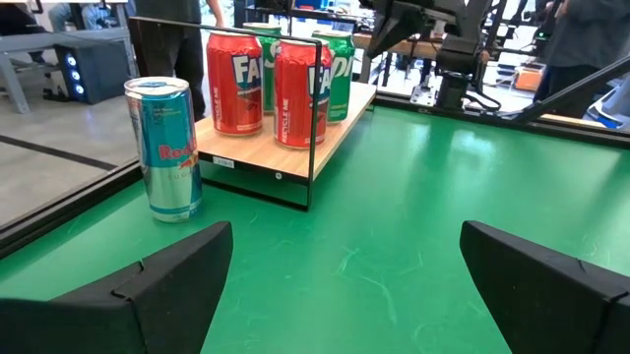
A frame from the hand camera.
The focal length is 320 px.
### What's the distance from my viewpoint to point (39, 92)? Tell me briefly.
Around 269 centimetres.

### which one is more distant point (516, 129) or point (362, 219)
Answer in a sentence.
Point (516, 129) is more distant.

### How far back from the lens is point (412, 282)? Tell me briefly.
Somewhere near 29 centimetres.

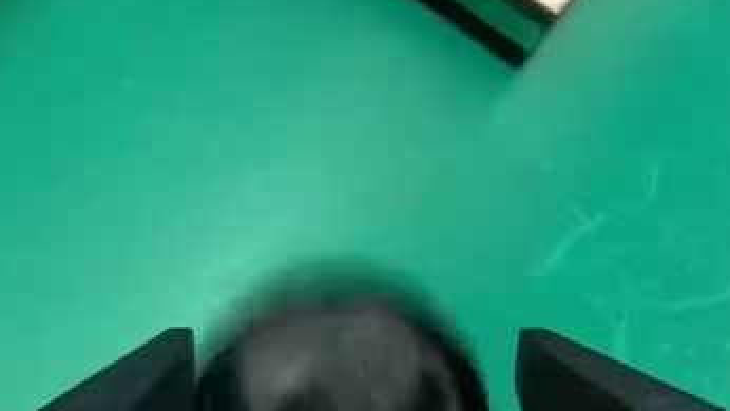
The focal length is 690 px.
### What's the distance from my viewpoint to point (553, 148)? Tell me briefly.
Around 32 centimetres.

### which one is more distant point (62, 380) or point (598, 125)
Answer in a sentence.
Point (598, 125) is more distant.

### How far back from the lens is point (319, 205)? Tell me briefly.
Somewhere near 30 centimetres.

